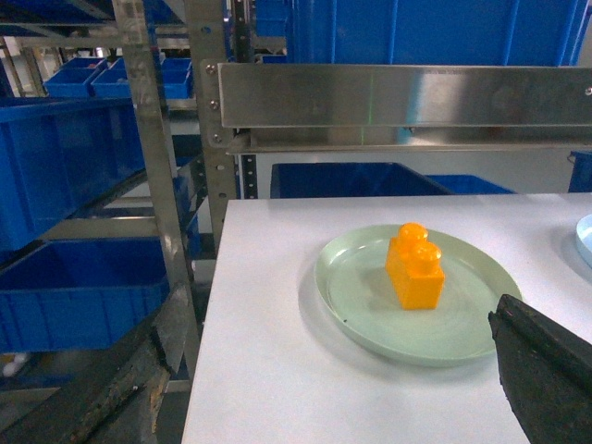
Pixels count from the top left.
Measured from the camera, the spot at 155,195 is 0.593 m away.
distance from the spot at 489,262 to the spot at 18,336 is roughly 0.967 m
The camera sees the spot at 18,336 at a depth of 0.830 m.
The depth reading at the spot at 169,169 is 0.573 m.
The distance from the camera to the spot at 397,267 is 0.337 m.
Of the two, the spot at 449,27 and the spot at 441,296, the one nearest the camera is the spot at 441,296.
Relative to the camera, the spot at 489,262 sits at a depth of 0.363 m.
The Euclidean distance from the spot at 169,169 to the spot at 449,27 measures 0.422 m.
